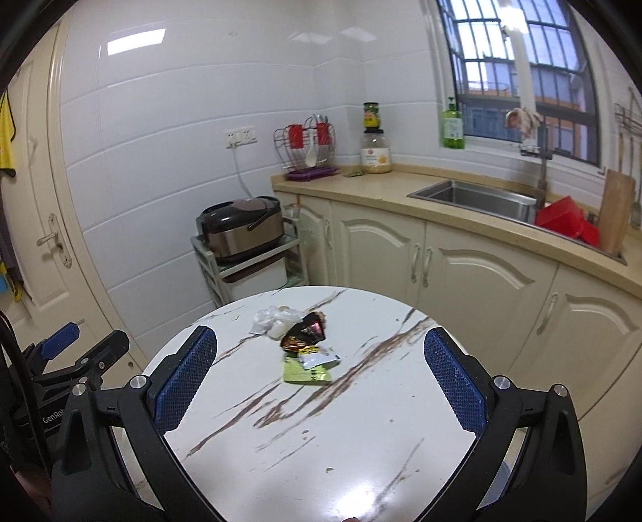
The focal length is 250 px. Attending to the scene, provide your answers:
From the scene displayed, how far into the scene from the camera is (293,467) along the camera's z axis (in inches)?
8.11

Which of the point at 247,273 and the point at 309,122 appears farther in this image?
the point at 309,122

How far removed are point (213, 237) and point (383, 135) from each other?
986 millimetres

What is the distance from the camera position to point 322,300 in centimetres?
48.8

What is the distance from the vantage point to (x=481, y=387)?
6.1 centimetres

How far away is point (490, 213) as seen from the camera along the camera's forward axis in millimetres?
567

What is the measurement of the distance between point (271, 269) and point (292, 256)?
5.51 inches

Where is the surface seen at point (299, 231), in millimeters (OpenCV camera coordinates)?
(-82, -125, 1093)

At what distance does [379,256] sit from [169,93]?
1124 millimetres

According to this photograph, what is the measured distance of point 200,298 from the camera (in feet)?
3.782

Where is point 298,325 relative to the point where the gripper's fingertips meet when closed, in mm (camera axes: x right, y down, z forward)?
(-32, 68, 253)

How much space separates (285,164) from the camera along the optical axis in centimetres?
122.2

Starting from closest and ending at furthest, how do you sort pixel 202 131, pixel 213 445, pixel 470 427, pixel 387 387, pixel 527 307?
pixel 470 427 < pixel 213 445 < pixel 387 387 < pixel 527 307 < pixel 202 131

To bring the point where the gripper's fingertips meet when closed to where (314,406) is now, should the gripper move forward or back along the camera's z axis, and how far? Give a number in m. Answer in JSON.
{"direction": "forward", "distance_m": 0.155}

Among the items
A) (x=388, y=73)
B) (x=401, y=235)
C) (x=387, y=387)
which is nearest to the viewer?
(x=387, y=387)

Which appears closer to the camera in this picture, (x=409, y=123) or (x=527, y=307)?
(x=527, y=307)

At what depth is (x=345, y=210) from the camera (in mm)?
922

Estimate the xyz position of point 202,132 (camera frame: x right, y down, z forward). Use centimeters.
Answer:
(-51.9, -56.8, 91.8)

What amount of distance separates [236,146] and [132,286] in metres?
0.824

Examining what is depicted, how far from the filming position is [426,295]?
2.553 feet

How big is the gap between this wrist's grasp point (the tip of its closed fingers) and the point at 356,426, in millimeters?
211

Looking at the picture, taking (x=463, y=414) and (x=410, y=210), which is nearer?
(x=463, y=414)

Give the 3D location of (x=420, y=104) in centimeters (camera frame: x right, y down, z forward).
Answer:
(51.7, -77.8, 99.5)

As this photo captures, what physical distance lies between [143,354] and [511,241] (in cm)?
158.7

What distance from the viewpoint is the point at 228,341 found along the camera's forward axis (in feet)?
1.335

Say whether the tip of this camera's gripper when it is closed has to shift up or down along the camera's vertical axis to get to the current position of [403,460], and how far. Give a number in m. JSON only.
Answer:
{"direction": "down", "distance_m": 0.188}

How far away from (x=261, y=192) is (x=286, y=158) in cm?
21.9
